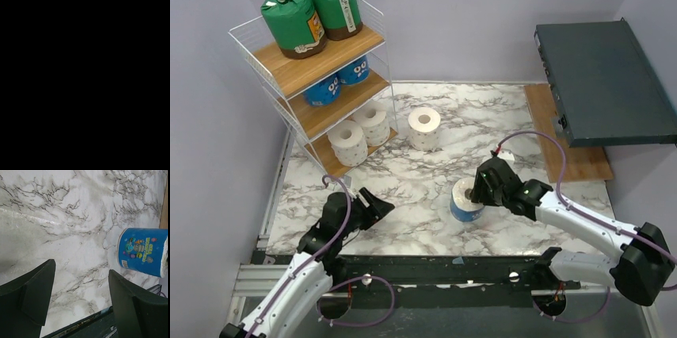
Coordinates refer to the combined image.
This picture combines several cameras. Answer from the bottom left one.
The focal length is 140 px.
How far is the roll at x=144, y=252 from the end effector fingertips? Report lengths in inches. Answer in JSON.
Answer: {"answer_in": 7.7}
